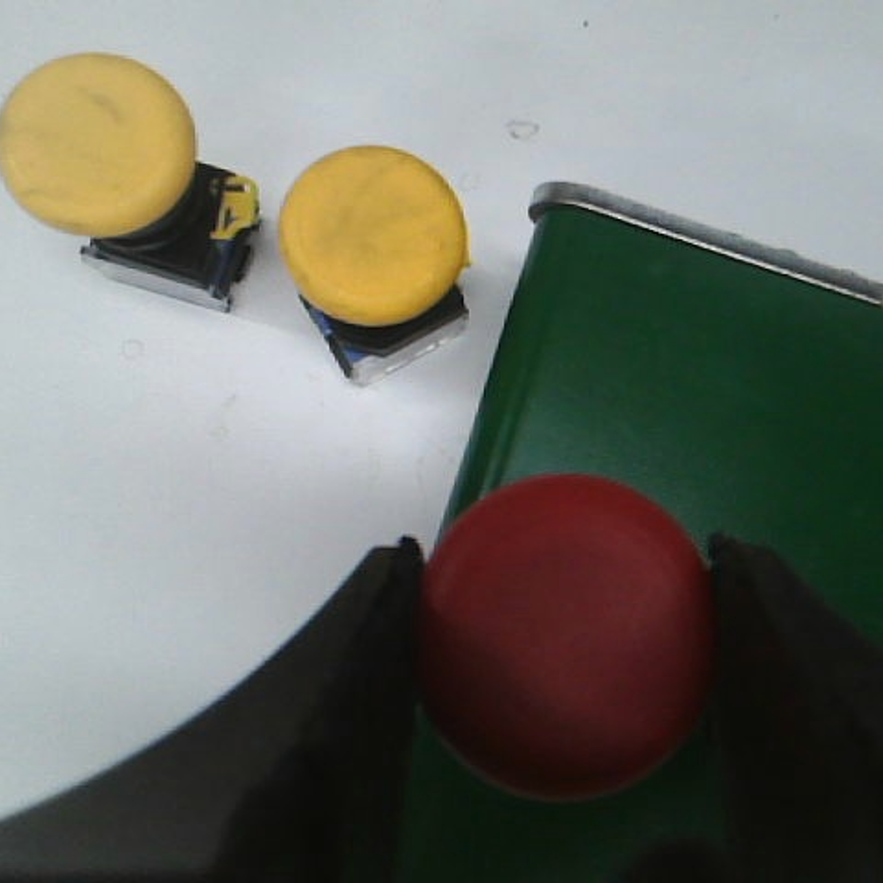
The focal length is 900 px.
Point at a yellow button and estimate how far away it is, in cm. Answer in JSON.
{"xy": [94, 133], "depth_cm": 18.2}
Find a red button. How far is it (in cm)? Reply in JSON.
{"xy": [569, 611], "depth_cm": 11.4}
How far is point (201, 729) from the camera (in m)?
0.077
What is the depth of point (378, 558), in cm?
11.6
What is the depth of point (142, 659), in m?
0.235
